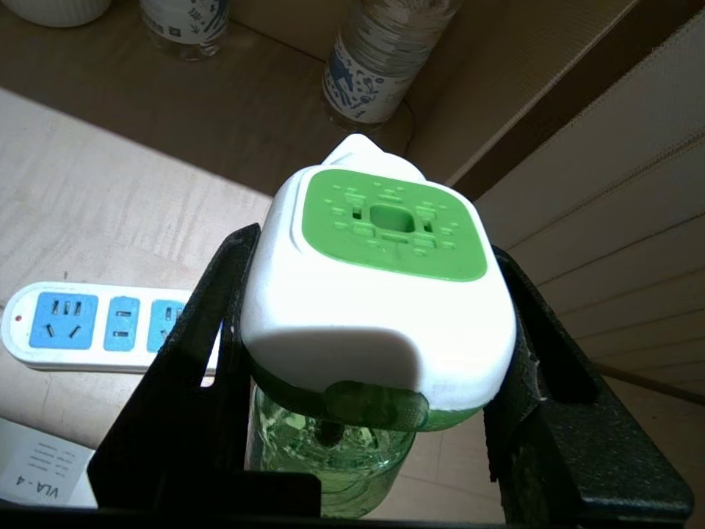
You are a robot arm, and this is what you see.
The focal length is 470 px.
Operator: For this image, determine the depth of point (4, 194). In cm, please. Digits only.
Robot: 31.0
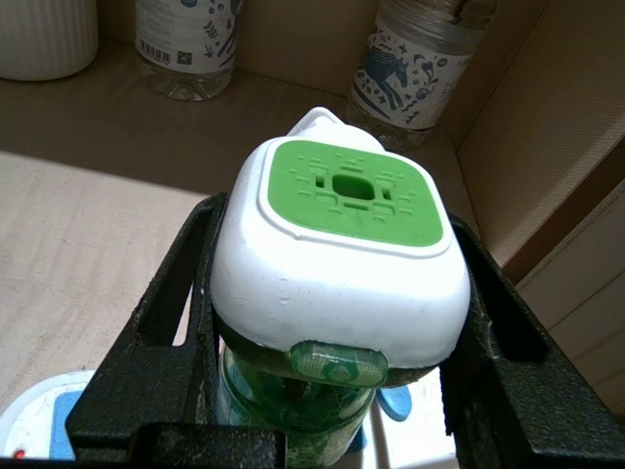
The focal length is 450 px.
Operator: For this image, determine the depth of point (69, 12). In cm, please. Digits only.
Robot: 25.4
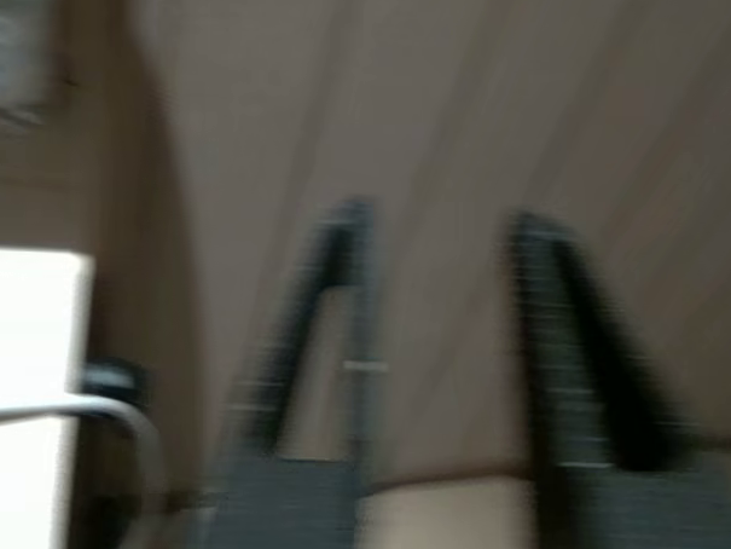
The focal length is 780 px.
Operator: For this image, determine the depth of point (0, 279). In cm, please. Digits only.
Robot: 37.8
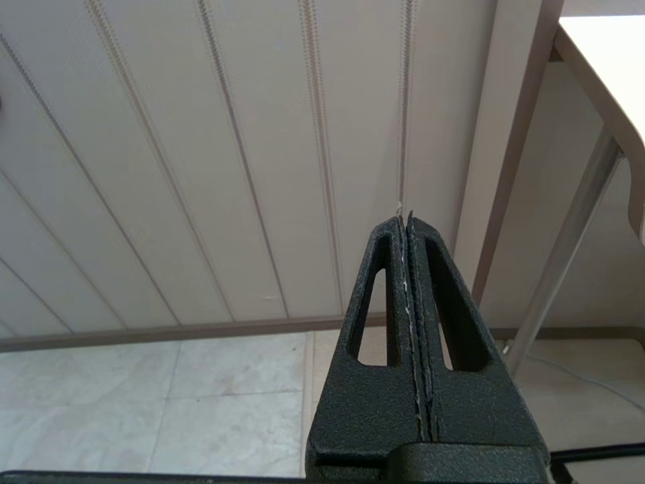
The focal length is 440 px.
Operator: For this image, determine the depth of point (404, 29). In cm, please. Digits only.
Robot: 54.2
